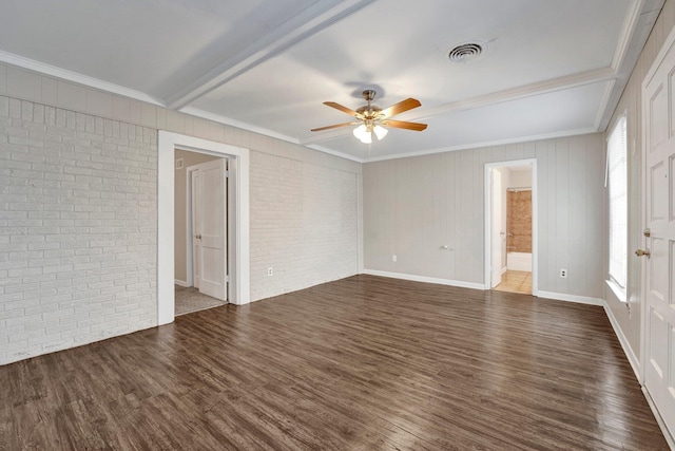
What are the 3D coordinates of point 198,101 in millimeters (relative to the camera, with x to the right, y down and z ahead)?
(-1627, -1448, 3596)

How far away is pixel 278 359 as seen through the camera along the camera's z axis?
274cm

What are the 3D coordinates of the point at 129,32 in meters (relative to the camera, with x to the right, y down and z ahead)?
(-1.56, -1.45, 2.29)

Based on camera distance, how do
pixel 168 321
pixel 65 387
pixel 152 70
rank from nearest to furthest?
pixel 65 387 < pixel 152 70 < pixel 168 321

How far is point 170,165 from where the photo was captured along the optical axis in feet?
12.1

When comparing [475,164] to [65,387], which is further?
[475,164]

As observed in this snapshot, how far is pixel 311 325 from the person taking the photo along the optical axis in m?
3.62

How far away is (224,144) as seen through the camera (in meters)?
4.24

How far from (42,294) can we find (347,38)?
3464 millimetres

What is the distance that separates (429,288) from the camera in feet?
18.0

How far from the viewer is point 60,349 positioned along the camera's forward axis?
9.48ft

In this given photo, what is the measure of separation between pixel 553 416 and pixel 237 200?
406 centimetres

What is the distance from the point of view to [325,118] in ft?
13.6

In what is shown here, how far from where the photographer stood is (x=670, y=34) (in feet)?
5.61

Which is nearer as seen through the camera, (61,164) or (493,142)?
(61,164)

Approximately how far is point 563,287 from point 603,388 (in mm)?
2944

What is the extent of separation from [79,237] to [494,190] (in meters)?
5.92

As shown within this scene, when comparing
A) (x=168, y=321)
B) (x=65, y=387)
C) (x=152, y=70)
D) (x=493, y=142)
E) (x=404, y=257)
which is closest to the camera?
(x=65, y=387)

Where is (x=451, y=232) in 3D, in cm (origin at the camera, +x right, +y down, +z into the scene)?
(215, 14, 575)

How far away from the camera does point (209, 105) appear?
3691mm

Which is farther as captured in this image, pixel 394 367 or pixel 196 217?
pixel 196 217

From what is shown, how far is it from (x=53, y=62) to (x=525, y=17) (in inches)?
152

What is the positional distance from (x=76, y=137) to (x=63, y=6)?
1.36 meters
